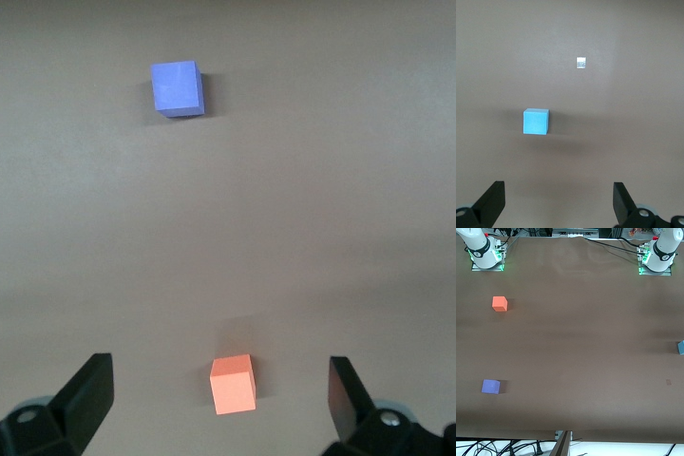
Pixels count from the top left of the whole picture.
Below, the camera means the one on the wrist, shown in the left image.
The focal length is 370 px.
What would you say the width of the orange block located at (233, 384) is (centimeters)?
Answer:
6.6 centimeters
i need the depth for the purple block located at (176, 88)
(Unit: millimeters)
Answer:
492 millimeters
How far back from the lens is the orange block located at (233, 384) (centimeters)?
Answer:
55.5 centimeters
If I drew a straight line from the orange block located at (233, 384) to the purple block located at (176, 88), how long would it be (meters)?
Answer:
0.435 meters
